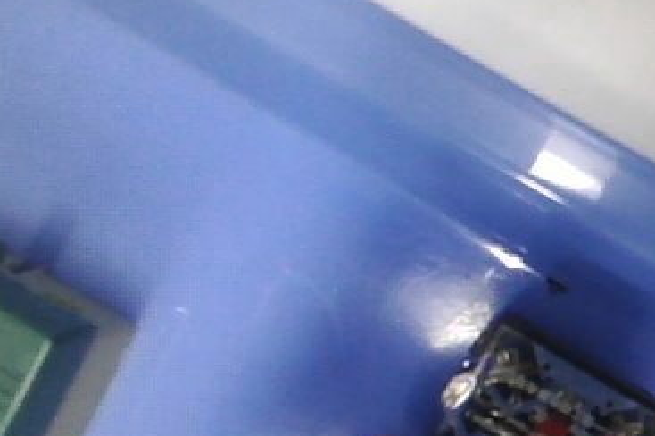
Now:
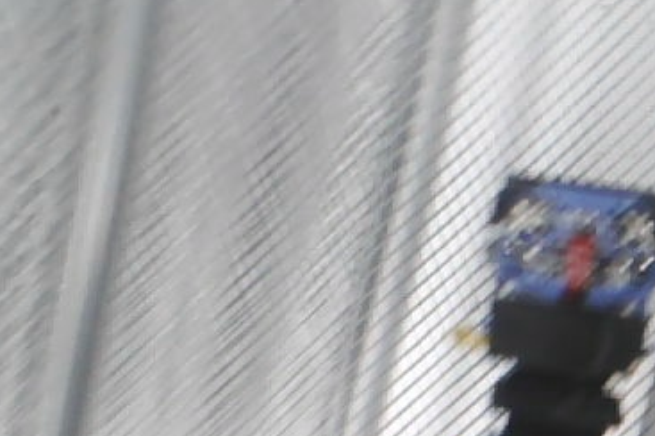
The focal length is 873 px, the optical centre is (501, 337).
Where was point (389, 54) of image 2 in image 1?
out of view
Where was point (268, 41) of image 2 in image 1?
out of view
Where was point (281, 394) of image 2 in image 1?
out of view
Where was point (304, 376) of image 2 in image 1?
out of view
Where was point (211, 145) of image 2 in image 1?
out of view
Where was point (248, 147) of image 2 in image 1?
out of view
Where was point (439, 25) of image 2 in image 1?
out of view
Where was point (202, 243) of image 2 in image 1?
out of view
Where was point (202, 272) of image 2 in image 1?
out of view
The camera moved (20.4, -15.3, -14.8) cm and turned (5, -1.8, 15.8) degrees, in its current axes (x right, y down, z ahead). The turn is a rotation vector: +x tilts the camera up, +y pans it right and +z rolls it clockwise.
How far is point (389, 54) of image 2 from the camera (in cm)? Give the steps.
Same point in image 1: out of view, so can't triangulate
Depth by eye ≈ 29.1 cm
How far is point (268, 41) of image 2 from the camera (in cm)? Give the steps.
Same point in image 1: out of view, so can't triangulate
Depth by eye ≈ 28.9 cm
